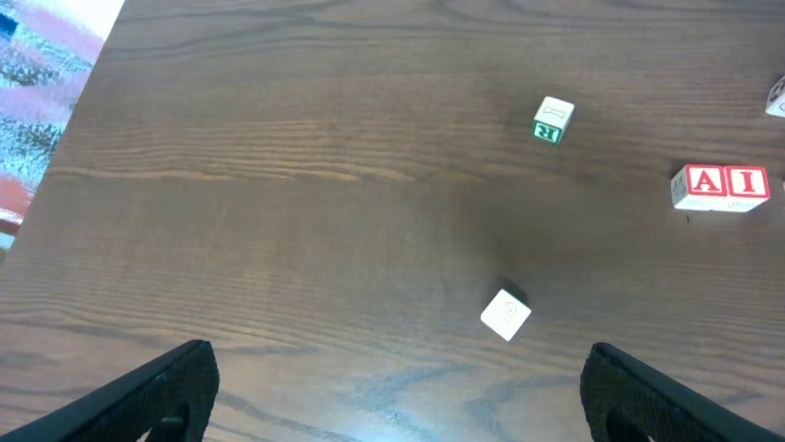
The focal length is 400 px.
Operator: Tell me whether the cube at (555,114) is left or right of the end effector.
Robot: right
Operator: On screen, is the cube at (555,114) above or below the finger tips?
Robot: Above.
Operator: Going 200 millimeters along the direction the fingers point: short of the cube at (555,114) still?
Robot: Yes.
